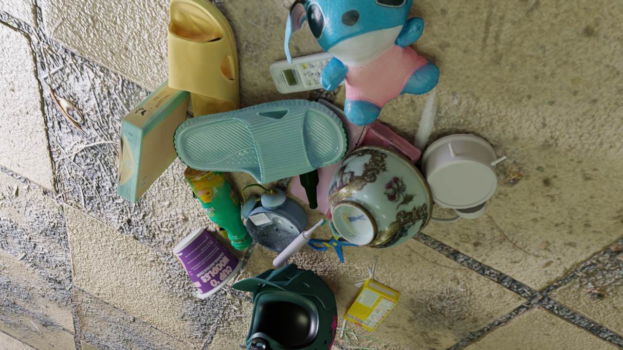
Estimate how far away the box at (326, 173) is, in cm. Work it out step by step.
Edges: (290, 191), (420, 152)
True size across the view ≈ 22.5 cm
Size in the image = √((420 − 290)² + (191 − 152)²) = 136 px
Focal length ≈ 450 px
Depth = focal length × true size ÷ size in the image = 450 × 22.5 ÷ 136 = 74.4 cm
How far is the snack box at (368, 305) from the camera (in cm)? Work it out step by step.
Edges: (384, 285), (359, 325)
True size across the view ≈ 10.3 cm
Size in the image = √((384 − 359)² + (325 − 285)²) = 47 px
Depth = focal length × true size ÷ size in the image = 450 × 10.3 ÷ 47 = 98.6 cm
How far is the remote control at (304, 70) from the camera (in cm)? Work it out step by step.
Edges: (269, 69), (332, 57)
True size across the view ≈ 9.2 cm
Size in the image = √((332 − 269)² + (69 − 57)²) = 64 px
Depth = focal length × true size ÷ size in the image = 450 × 9.2 ÷ 64 = 64.7 cm
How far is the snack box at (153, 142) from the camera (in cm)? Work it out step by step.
Edges: (162, 83), (133, 203)
True size across the view ≈ 21.0 cm
Size in the image = √((162 − 133)² + (203 − 83)²) = 123 px
Depth = focal length × true size ÷ size in the image = 450 × 21.0 ÷ 123 = 76.8 cm
